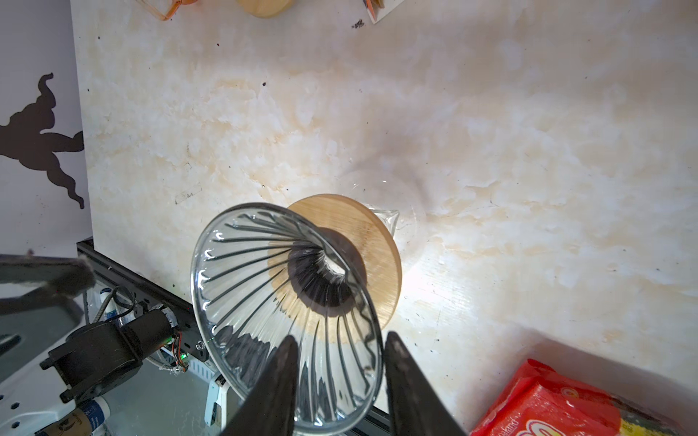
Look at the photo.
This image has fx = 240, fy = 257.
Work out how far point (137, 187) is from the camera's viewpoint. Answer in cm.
43.4 cm.
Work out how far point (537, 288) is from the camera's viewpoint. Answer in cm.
22.6 cm.
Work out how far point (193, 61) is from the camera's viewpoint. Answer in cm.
33.7 cm.
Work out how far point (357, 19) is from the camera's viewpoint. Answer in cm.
24.6 cm.
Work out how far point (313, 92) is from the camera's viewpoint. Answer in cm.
27.8 cm.
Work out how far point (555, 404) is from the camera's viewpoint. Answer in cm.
19.8 cm.
